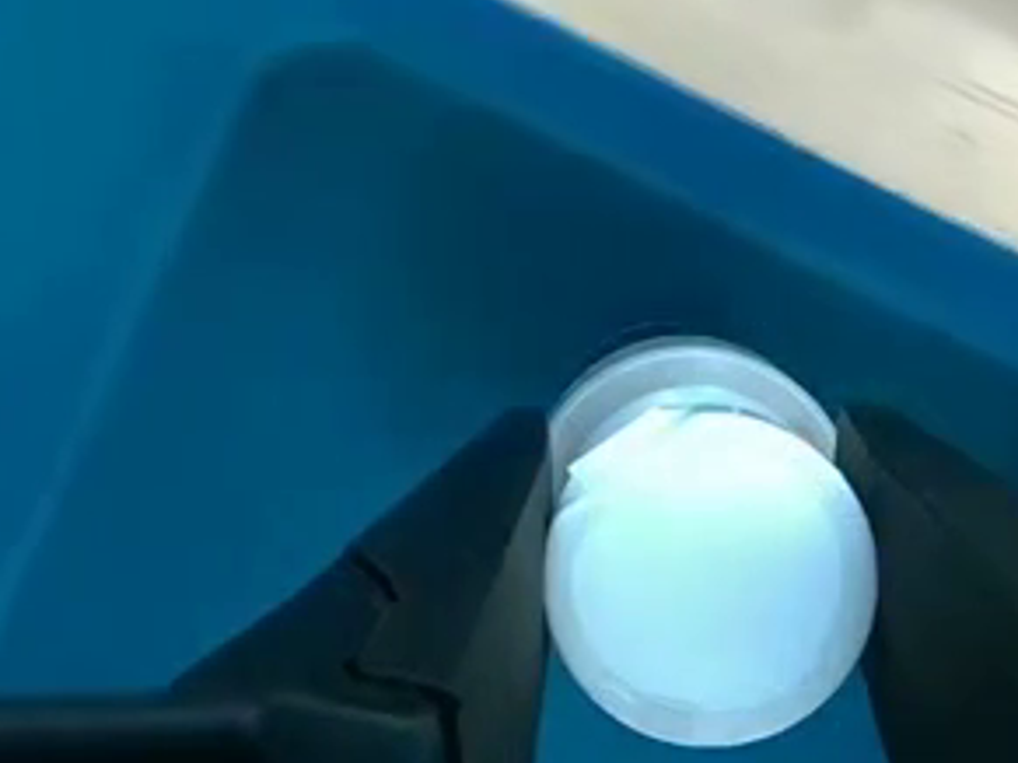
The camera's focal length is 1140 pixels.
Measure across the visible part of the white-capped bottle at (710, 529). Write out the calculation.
Real size ≈ 3.6 cm
Endpoints: (710, 344), (710, 747)
Size in pixels = 747 - 344 = 403 px
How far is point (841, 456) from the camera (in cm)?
10.2
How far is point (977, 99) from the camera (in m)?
0.192
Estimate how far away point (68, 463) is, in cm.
20.1
